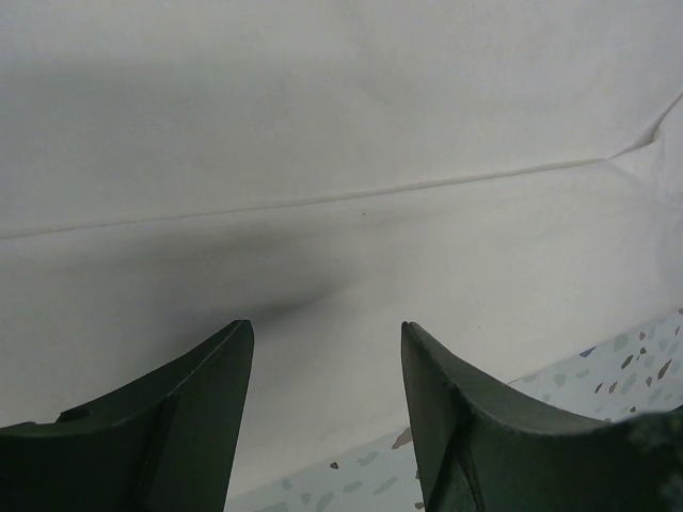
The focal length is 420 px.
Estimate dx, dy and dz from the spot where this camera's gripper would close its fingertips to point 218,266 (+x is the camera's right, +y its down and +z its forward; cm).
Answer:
(-3.9, -2.2, 0.2)

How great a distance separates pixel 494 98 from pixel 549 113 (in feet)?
0.12

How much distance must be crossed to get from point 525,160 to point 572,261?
8.0 cm

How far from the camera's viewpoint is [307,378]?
185 mm

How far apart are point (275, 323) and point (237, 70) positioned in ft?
0.31

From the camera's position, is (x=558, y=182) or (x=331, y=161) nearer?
(x=331, y=161)

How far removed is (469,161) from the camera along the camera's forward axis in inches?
7.28

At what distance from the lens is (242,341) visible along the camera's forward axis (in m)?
0.13

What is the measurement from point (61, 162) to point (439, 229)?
0.14 meters

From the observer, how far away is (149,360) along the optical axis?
150 mm

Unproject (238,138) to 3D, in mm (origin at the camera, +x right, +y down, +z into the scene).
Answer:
(-37, -40, 138)

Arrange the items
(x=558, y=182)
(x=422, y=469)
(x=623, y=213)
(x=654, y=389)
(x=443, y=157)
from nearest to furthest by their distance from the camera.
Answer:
1. (x=422, y=469)
2. (x=443, y=157)
3. (x=558, y=182)
4. (x=623, y=213)
5. (x=654, y=389)

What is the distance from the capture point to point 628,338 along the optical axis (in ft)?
1.01

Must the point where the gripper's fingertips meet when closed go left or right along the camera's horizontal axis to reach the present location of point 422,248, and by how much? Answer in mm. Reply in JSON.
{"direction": "right", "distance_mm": 41}

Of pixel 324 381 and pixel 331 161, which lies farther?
pixel 324 381

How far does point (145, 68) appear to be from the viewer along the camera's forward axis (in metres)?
0.12

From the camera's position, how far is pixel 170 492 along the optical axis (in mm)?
78

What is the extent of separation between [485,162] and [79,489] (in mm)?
183

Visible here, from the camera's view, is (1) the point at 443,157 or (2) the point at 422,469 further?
(1) the point at 443,157

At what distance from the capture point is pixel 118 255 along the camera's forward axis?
0.13 meters

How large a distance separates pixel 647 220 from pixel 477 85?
0.564ft

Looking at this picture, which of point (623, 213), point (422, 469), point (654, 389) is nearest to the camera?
point (422, 469)

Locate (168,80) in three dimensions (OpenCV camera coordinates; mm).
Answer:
(-54, -54, 124)

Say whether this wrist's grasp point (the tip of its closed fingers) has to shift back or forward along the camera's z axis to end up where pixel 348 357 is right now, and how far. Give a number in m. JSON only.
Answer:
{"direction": "forward", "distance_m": 0.044}

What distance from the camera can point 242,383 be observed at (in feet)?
0.43

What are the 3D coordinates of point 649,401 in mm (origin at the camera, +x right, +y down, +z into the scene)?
(267, 126, 365)

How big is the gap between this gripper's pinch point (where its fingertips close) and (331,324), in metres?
0.03
